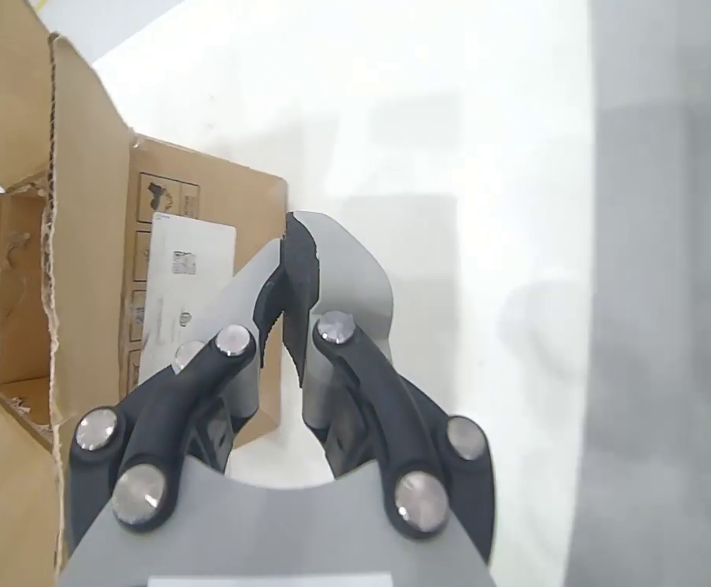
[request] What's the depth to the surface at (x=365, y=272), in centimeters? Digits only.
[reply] 10
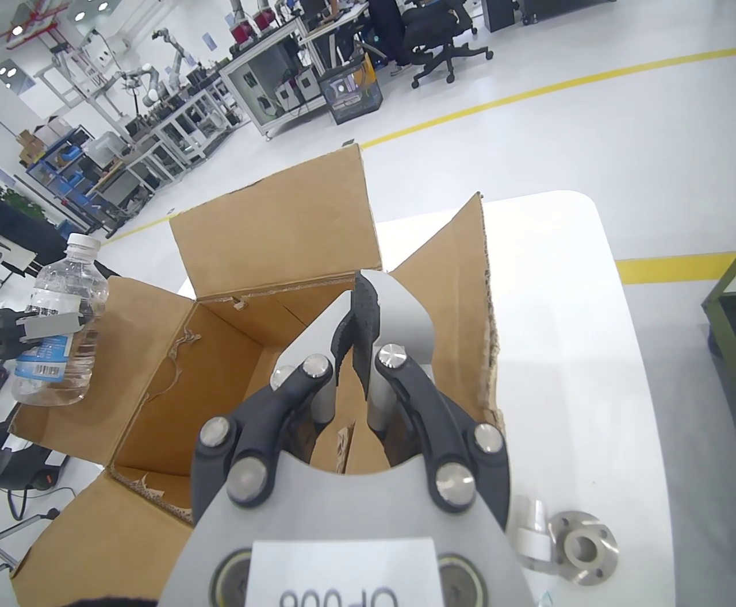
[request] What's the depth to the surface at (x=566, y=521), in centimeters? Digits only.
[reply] 22
